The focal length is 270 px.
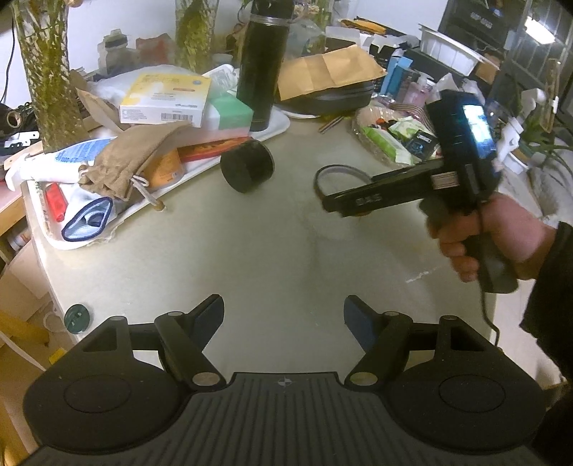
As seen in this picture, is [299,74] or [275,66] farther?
[299,74]

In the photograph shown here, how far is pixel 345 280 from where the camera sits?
11.13 inches

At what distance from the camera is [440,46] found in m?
0.577

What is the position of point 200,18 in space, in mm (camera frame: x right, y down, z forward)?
(-140, -367, 313)

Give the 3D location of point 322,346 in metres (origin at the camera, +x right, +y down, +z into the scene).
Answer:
(0.036, 0.099, 0.232)

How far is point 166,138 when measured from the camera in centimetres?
25.0

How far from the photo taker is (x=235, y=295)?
0.817 feet

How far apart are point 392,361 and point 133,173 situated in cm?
26.0

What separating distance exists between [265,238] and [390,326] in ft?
0.722

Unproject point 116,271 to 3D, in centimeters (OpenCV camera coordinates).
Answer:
(-17.3, 3.4, 23.6)

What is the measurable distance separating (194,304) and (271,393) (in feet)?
0.649

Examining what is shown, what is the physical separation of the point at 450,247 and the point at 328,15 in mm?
759

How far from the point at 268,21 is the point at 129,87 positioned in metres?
0.226

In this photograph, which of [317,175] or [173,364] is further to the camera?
[317,175]

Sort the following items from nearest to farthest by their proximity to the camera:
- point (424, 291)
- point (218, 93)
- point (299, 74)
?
point (424, 291), point (218, 93), point (299, 74)

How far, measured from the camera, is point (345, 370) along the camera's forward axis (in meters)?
0.220

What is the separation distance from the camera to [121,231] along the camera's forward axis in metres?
0.265

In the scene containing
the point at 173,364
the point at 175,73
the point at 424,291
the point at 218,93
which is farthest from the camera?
the point at 218,93

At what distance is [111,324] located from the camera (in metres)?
0.084

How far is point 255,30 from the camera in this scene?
11.65 inches

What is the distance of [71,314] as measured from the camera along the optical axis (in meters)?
0.188

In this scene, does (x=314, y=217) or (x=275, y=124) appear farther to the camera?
(x=275, y=124)

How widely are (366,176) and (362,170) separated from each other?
0.056 feet
